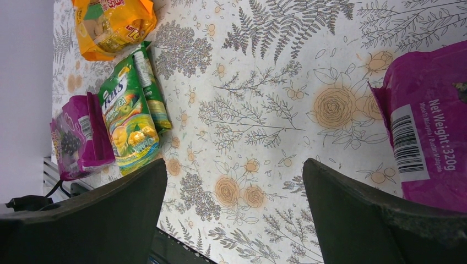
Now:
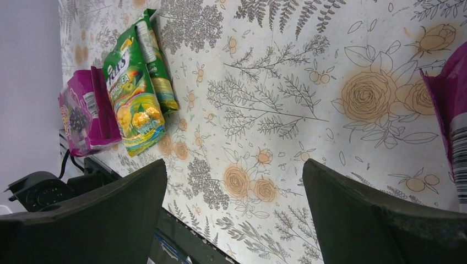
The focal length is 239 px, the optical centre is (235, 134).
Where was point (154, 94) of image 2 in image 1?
[149, 114]
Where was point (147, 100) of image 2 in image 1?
[143, 120]
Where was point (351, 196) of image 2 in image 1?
on the gripper
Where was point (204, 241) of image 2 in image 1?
[197, 255]
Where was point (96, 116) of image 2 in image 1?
[90, 138]
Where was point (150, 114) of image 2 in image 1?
[145, 133]
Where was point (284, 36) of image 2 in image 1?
[265, 62]
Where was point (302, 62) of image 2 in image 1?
[281, 83]
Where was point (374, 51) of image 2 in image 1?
[336, 72]
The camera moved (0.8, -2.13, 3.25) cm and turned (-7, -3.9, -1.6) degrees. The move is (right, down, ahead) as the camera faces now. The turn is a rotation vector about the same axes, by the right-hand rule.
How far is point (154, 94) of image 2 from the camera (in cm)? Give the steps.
In image 1: (149, 114)
Lens distortion: small
With the camera's turn undone = (149, 114) rotated by (7, 3.9, 1.6) degrees = (167, 83)
Shift in x = 167 - 154 = 13 px
Pixels from centre = 167 - 235 = -68 px
Depth = (focal length × move right - pixels from centre × move ahead) / shift = (239 × 0.8 - (-68) × 3.25) / 13 = (191.2 - (-221)) / 13 = 412.2 / 13 = 31.7 cm
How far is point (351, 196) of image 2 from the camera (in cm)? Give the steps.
In image 1: it moves with the camera, so can't triangulate
Depth by eye ≈ 8.6 cm
